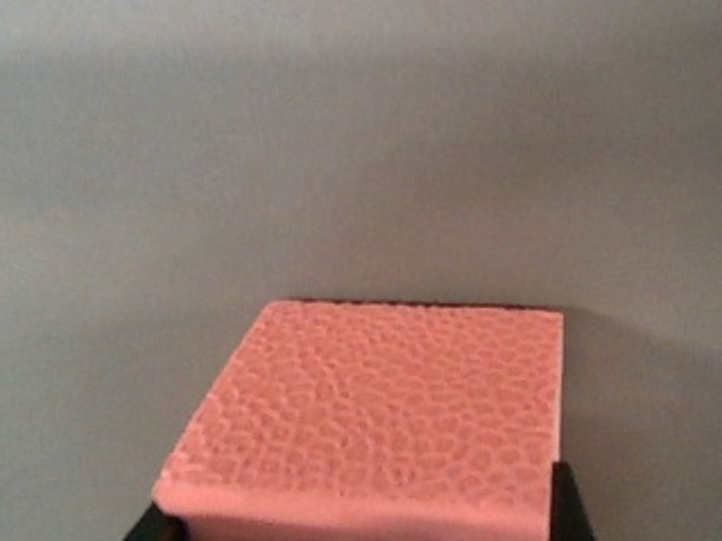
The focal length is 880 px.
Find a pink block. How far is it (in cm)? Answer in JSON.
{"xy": [356, 478], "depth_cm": 12.5}
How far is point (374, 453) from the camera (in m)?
0.13
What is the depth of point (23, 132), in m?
0.17
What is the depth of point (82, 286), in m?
0.18
